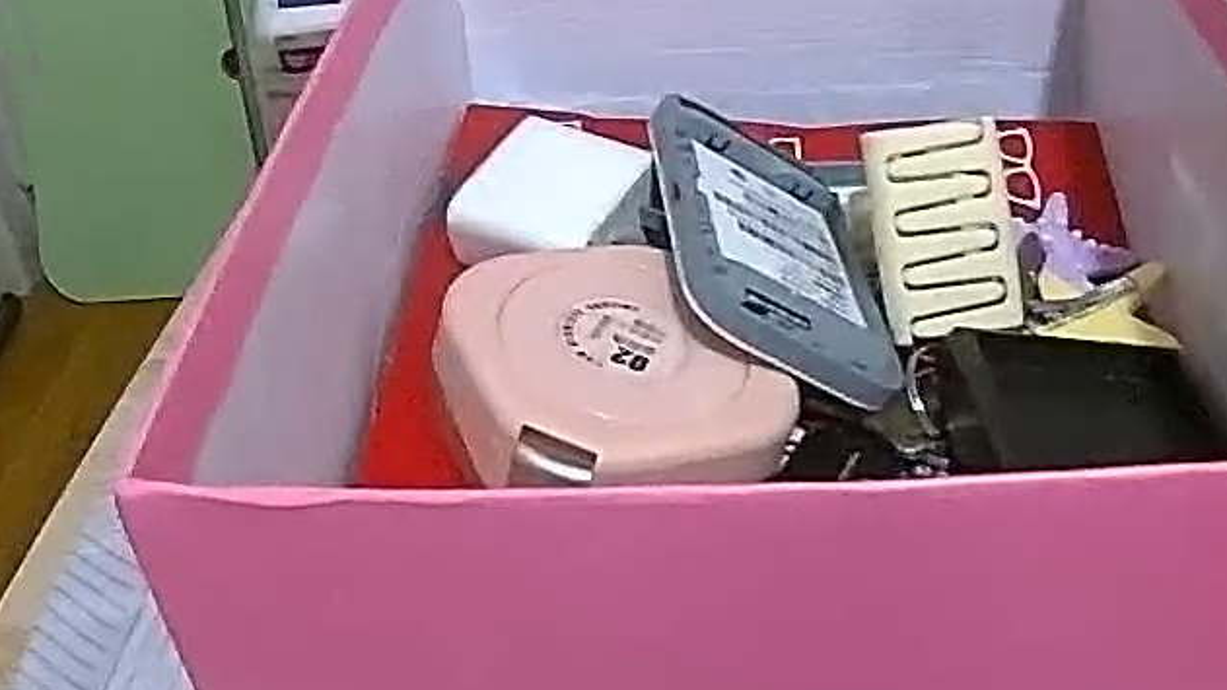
Looking at this photo directly, which side of the picture is the cream hair clip on, left or right? Format: JSON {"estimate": "right"}
Suppose a drawer is sized exactly for the pink box @ (811, 659). Could the cream hair clip go in it? Format: JSON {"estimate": "yes"}
